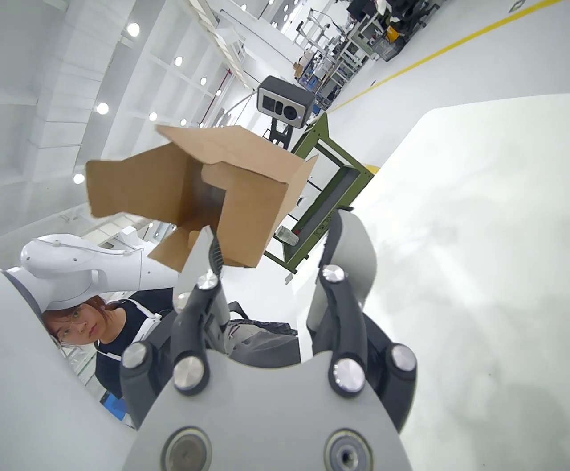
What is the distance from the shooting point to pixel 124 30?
3.476 metres

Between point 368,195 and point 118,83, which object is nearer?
point 368,195

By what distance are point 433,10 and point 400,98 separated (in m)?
2.182

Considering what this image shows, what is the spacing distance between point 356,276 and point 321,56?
21.004 feet

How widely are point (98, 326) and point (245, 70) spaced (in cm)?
715.5

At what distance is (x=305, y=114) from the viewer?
9.82 inches

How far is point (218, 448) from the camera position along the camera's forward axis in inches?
1.85

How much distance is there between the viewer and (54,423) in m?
0.236

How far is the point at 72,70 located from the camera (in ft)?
10.378

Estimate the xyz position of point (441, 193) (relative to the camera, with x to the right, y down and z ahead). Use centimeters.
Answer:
(27.9, -5.9, 33.8)

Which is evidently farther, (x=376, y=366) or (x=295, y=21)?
(x=295, y=21)

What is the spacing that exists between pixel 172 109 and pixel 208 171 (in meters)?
6.644

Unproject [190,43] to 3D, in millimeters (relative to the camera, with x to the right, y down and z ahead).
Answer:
(-1972, -4401, 4804)

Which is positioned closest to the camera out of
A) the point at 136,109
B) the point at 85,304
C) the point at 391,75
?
the point at 85,304

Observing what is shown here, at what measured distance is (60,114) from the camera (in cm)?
337.1

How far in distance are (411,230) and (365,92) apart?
13.613 ft

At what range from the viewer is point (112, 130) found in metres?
4.331

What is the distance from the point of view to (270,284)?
248.5cm

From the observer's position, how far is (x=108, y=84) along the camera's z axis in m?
3.941

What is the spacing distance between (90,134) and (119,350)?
5.107 meters

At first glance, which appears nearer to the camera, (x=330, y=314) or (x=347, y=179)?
(x=330, y=314)

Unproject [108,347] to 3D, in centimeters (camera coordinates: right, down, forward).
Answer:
(-58.2, 41.6, 72.8)

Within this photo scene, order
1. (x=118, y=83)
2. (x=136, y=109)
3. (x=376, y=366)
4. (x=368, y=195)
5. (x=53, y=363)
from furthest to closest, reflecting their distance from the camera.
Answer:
(x=136, y=109), (x=118, y=83), (x=368, y=195), (x=53, y=363), (x=376, y=366)
